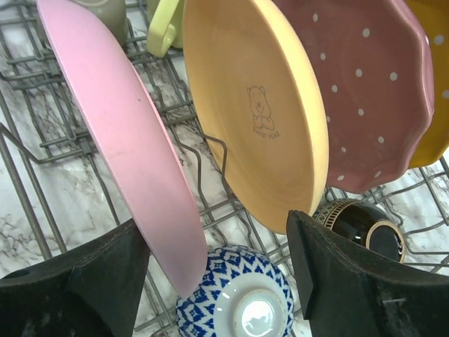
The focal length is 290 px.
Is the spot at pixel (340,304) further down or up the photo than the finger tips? The spot at pixel (340,304) is further down in the photo.
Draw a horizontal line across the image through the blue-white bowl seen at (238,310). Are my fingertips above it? Yes.
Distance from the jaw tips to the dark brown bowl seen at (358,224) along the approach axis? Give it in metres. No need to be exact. 0.08 metres or so.
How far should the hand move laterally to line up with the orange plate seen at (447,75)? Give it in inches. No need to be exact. 7 inches to the right to line up with the orange plate seen at (447,75).
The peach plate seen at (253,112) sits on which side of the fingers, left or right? That's right.
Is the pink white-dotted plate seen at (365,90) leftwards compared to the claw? no
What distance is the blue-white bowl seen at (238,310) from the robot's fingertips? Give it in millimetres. My estimate: 124 millimetres.
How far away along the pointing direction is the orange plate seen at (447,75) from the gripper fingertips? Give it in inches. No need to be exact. 5 inches from the fingertips.
